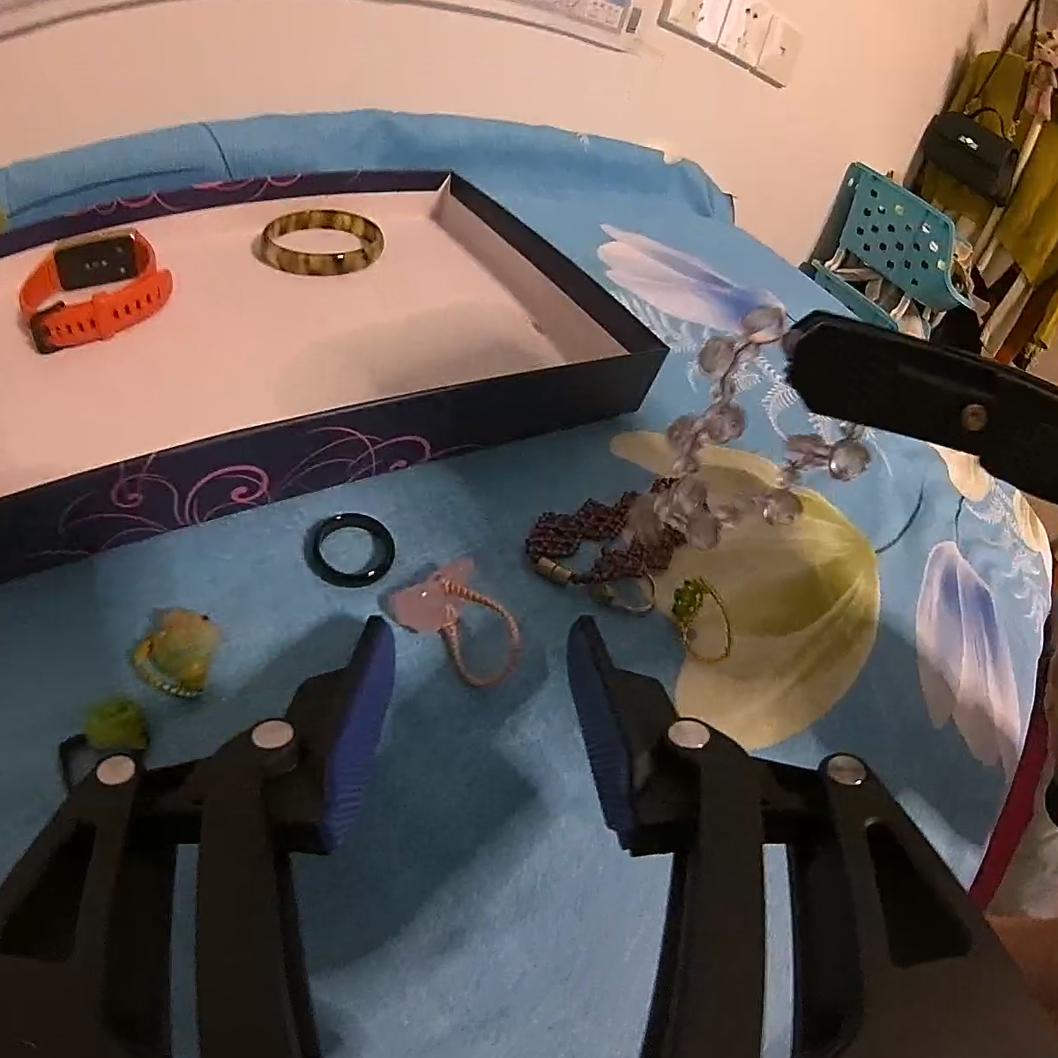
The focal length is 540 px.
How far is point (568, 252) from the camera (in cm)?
29.7
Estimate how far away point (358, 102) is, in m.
0.301
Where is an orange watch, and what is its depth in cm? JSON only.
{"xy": [106, 258], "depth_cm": 18.3}
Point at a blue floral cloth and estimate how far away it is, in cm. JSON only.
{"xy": [478, 927], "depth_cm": 8.8}
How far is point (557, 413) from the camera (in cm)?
18.0
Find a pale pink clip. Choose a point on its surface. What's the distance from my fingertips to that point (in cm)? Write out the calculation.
Where the fingertips would meet: at (479, 637), depth: about 13.1 cm
Pale pink clip: at (429, 605), depth: about 13.5 cm
Forward = object depth - fingertip depth = 13.5 - 13.1 = 0.4 cm
Right of the fingertips: about -1.2 cm
Down from the fingertips: about -0.7 cm
Total distance = sqrt(forward^2 + right^2 + down^2) = sqrt(0.4^2 + (-1.2)^2 + (-0.7)^2) = 1.4 cm
